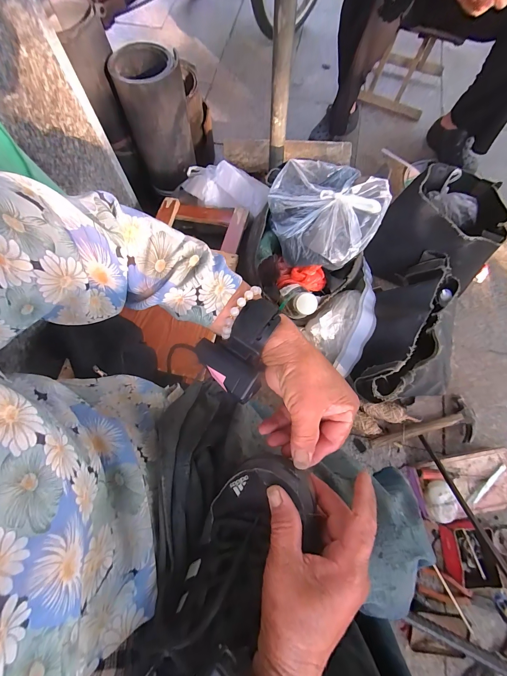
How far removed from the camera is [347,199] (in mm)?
563

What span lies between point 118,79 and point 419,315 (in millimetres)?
761

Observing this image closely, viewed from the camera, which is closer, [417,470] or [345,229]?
[345,229]

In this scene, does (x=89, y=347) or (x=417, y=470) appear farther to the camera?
(x=417, y=470)

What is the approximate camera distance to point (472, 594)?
1.939ft

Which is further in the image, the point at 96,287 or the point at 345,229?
the point at 345,229

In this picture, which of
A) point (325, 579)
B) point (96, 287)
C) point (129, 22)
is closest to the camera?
point (325, 579)

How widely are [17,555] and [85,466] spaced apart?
0.059m

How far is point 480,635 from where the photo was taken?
559mm

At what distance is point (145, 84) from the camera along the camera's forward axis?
569 millimetres

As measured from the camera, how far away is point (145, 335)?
0.573 meters

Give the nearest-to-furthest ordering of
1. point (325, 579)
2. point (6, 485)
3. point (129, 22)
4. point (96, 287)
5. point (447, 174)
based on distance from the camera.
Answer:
point (6, 485) < point (325, 579) < point (96, 287) < point (447, 174) < point (129, 22)

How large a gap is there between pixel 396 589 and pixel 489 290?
2.786ft

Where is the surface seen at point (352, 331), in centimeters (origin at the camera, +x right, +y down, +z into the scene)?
(20.6, -1.4, 59.8)

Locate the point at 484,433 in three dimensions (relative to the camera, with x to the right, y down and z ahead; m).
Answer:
(0.558, 0.231, 0.694)

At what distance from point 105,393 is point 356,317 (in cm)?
48.2

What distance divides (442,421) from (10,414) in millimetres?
804

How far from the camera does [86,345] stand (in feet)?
1.632

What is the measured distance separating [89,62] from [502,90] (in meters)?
0.977

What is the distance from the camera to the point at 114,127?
687 millimetres

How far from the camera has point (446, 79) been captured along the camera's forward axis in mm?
1139

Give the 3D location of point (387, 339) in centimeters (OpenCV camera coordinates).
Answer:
(26.8, 0.3, 57.6)

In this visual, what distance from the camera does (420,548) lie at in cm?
27.9
